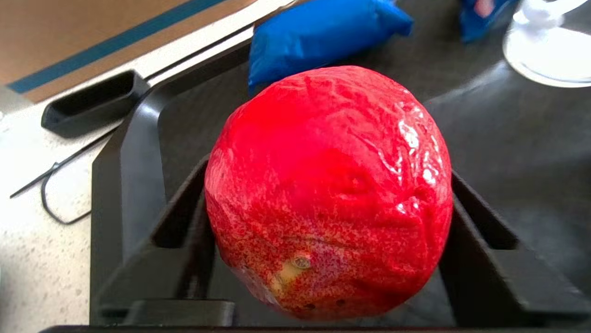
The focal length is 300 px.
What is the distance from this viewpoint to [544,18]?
0.171m

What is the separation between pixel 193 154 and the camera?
9.20 inches

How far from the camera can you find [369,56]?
0.226m

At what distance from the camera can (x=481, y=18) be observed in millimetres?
196

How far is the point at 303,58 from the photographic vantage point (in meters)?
0.211

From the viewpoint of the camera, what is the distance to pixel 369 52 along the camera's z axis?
0.227m

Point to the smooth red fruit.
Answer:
(328, 185)

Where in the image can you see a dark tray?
(509, 139)
